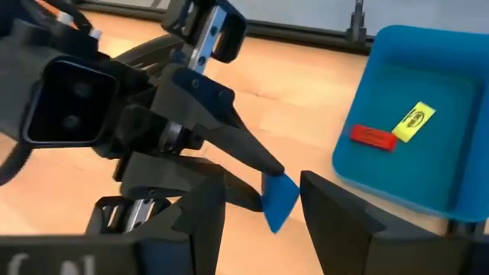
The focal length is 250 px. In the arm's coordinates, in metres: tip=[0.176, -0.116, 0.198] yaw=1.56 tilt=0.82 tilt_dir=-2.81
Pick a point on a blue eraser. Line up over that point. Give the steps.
Blue eraser: at (279, 200)
Going straight down, the gripper lands at: (274, 184)
Error right in the image: about 0.002 m
Error up in the image: about -0.008 m
Image right, in the arm's axes = (cos(yaw), sin(yaw)) = (cos(1.56), sin(1.56)) = (0.011, 1.000)
Image up, in the arm's axes = (-sin(yaw), cos(yaw)) = (-1.000, 0.011)
Move = error right * image right + error up * image up = 0.002 * (0.011, 1.000) + (-0.008) * (-1.000, 0.011) = (0.008, 0.002) m
New position = tip + move = (0.176, -0.116) + (0.008, 0.002) = (0.184, -0.114) m
Distance to move = sqrt(0.008^2 + 0.002^2) = 0.008 m
Lined up to begin with (within 0.02 m)? 0.008 < 0.02, so yes
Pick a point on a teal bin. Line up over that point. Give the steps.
Teal bin: at (367, 172)
Going straight down, the gripper lands at: (274, 184)
Error right in the image: about 0.067 m
Error up in the image: about 0.051 m
Image right, in the arm's axes = (cos(yaw), sin(yaw)) = (cos(1.56), sin(1.56)) = (0.011, 1.000)
Image up, in the arm's axes = (-sin(yaw), cos(yaw)) = (-1.000, 0.011)
Move = error right * image right + error up * image up = 0.067 * (0.011, 1.000) + 0.051 * (-1.000, 0.011) = (-0.050, 0.068) m
New position = tip + move = (0.176, -0.116) + (-0.050, 0.068) = (0.126, -0.048) m
Distance to move = sqrt((-0.050)^2 + 0.068^2) = 0.084 m
Lined up to begin with (within 0.02 m)? 0.084 >= 0.02, so no
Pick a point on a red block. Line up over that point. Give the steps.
Red block: at (373, 137)
Going straight down, the gripper lands at: (274, 184)
Error right in the image: about 0.081 m
Error up in the image: about 0.092 m
Image right, in the arm's axes = (cos(yaw), sin(yaw)) = (cos(1.56), sin(1.56)) = (0.011, 1.000)
Image up, in the arm's axes = (-sin(yaw), cos(yaw)) = (-1.000, 0.011)
Move = error right * image right + error up * image up = 0.081 * (0.011, 1.000) + 0.092 * (-1.000, 0.011) = (-0.091, 0.082) m
New position = tip + move = (0.176, -0.116) + (-0.091, 0.082) = (0.085, -0.034) m
Distance to move = sqrt((-0.091)^2 + 0.082^2) = 0.122 m
Lined up to begin with (within 0.02 m)? 0.122 >= 0.02, so no
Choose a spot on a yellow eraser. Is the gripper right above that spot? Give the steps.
Yellow eraser: at (413, 121)
Going straight down, the gripper lands at: (274, 184)
Error right in the image: about 0.128 m
Error up in the image: about 0.106 m
Image right, in the arm's axes = (cos(yaw), sin(yaw)) = (cos(1.56), sin(1.56)) = (0.011, 1.000)
Image up, in the arm's axes = (-sin(yaw), cos(yaw)) = (-1.000, 0.011)
Move = error right * image right + error up * image up = 0.128 * (0.011, 1.000) + 0.106 * (-1.000, 0.011) = (-0.105, 0.129) m
New position = tip + move = (0.176, -0.116) + (-0.105, 0.129) = (0.071, 0.013) m
Distance to move = sqrt((-0.105)^2 + 0.129^2) = 0.166 m
Lined up (within 0.02 m)? 0.166 >= 0.02, so no
